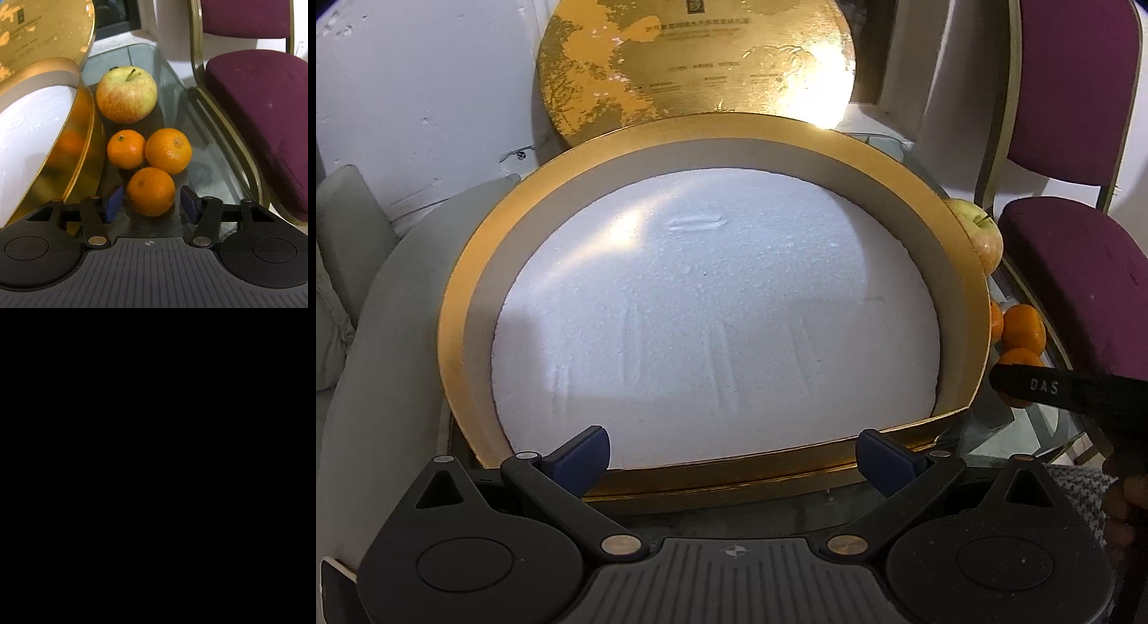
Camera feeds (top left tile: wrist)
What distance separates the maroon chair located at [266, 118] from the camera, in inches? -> About 8.5 inches.
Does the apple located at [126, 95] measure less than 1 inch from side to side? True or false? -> False.
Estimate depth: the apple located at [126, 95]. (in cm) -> About 18.9 centimeters.
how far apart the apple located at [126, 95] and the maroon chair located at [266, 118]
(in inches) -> About 7.8 inches.
